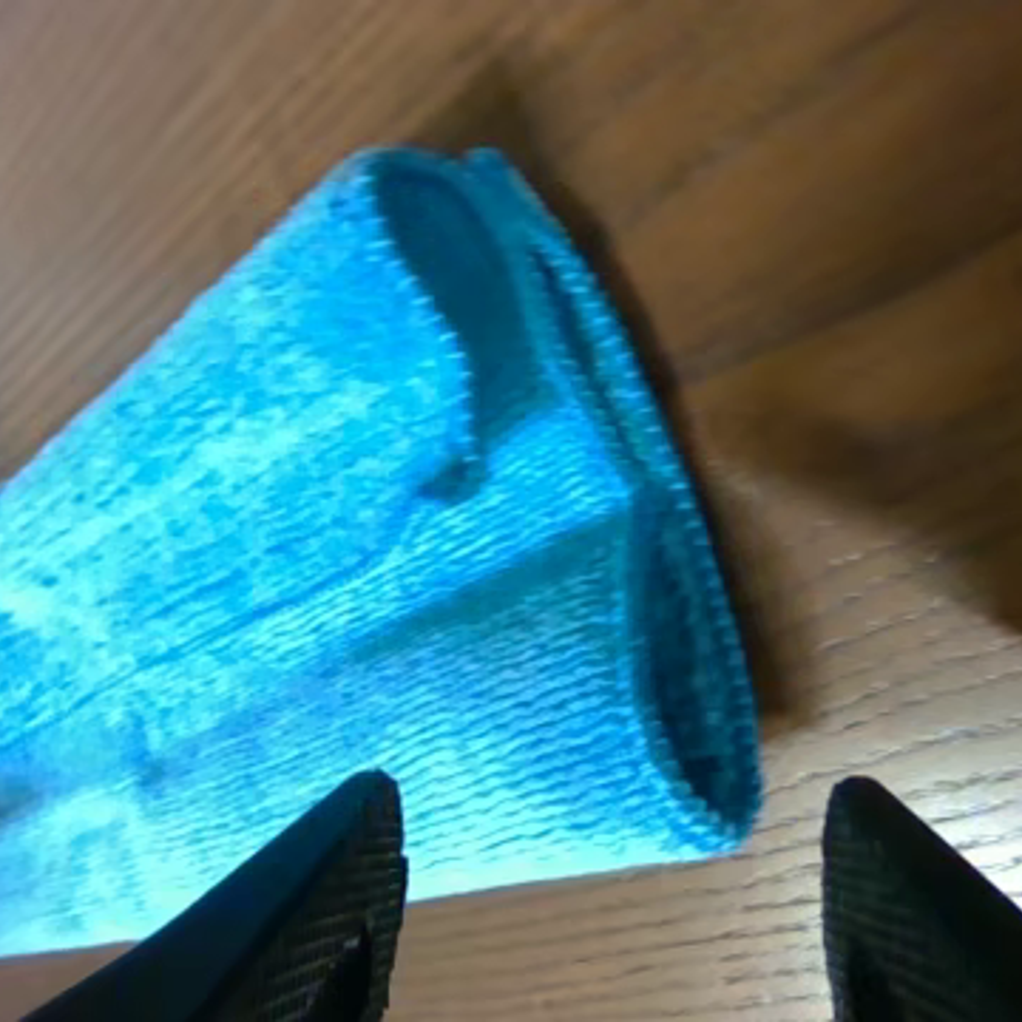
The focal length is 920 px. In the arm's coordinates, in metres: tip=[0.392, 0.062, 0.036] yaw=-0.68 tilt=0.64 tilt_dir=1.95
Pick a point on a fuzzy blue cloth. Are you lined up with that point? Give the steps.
Fuzzy blue cloth: pixel (342, 563)
Going straight down, the gripper lands at: (745, 742)
Gap right in the picture ≈ -0.071 m
Gap up in the picture ≈ 0.017 m
Picture right, in the arm's axes = (cos(yaw), sin(yaw)) = (cos(-0.68), sin(-0.68)) = (0.778, -0.629)
Picture up, in the arm's axes = (-sin(yaw), cos(yaw)) = (0.629, 0.778)
Move = gap right × picture right + gap up × picture up = -0.071 × (0.778, -0.629) + 0.017 × (0.629, 0.778) = (-0.045, 0.058) m
Target = tip + move = (0.392, 0.062) + (-0.045, 0.058) = (0.347, 0.120) m
Distance to move = √((-0.045)² + 0.058²) = 0.073 m
Lined up (within 0.02 m)? 0.073 ≥ 0.02, so no
